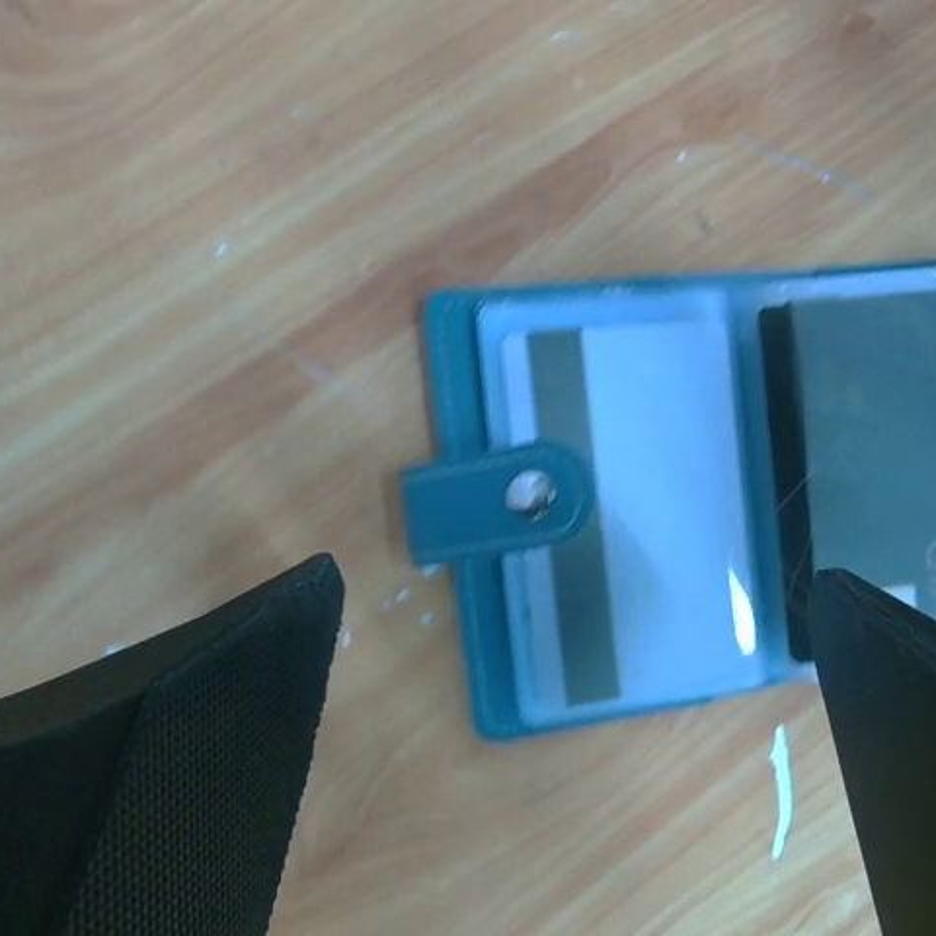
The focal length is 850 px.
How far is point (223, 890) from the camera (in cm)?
10.1
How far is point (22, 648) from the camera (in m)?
0.173
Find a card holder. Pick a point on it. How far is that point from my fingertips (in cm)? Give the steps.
Where the fingertips would meet: at (576, 581), depth ≈ 14.9 cm
Card holder: at (718, 433), depth ≈ 19.9 cm
Forward = object depth − fingertip depth = 19.9 − 14.9 = 5.0 cm
Right of the fingertips ≈ 3.3 cm
Down from the fingertips ≈ -2.9 cm
Distance = √(forward² + right² + down²) = √(5.0² + 3.3² + (-2.9)²) = 6.7 cm
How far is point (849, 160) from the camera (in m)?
0.221
